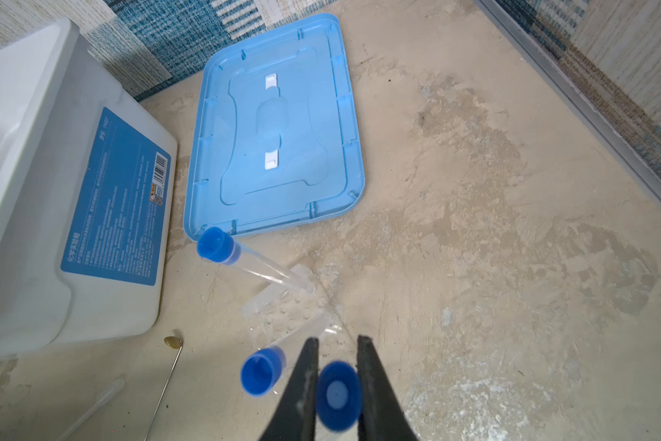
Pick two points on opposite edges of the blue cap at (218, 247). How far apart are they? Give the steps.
Physical span ≈ 1.6 cm
Edges: (213, 261), (224, 232)
Span in pixels = √((224 - 213)² + (261 - 232)²) = 31 px
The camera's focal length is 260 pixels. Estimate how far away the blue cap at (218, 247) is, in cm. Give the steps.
Depth = focal length · physical span / span in pixels = 260 · 1.6 / 31 = 13.4 cm
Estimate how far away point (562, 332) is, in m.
0.22
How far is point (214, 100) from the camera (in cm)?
42.6
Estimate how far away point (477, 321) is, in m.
0.23
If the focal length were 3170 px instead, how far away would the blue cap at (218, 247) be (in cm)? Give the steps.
Depth = focal length · physical span / span in pixels = 3170 · 1.6 / 31 = 163.6 cm
